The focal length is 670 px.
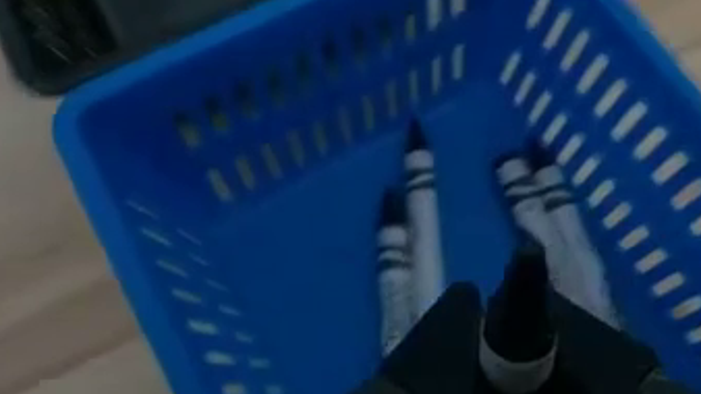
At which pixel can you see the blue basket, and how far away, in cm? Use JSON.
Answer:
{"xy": [293, 146], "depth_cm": 17.5}

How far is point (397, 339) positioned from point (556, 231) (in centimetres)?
5.0

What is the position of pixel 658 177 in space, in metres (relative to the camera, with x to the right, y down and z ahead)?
(0.070, -0.005, 0.145)

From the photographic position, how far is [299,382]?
16.7 centimetres

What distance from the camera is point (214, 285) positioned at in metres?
0.160

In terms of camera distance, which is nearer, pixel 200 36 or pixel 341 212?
pixel 200 36

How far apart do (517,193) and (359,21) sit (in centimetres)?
6.3

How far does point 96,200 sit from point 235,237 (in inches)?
2.23

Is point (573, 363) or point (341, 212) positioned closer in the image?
point (573, 363)

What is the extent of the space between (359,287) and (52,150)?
93 mm

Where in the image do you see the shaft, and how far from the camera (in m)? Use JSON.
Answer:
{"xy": [515, 366], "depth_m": 0.076}

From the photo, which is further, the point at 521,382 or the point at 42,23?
the point at 42,23

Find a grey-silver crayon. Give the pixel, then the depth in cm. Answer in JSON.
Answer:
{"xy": [515, 310], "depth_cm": 7.5}

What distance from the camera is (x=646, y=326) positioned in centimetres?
16.5

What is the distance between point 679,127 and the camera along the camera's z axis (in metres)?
0.133

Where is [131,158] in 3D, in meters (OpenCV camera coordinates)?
(-0.044, -0.008, 0.144)

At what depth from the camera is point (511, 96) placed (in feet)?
0.611

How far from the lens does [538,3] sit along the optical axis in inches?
6.16

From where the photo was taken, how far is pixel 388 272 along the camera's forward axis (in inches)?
6.66

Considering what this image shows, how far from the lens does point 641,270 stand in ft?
0.538
